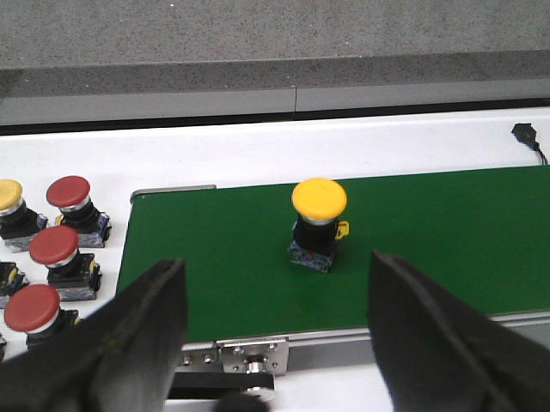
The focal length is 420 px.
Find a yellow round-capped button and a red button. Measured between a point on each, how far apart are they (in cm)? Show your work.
Yellow round-capped button: pixel (320, 197), depth ≈ 29.0 cm
Red button: pixel (31, 308), depth ≈ 31.0 cm
Difference in the image plane ≈ 22.4 cm
Depth difference = 31.0 − 29.0 = 2.0 cm
Total distance = √(difference in the image plane² + depth difference²) = √(22.4² + 2.0²) = 22.5 cm
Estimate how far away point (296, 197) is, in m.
0.292
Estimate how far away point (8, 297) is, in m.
0.374
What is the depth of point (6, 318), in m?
0.306
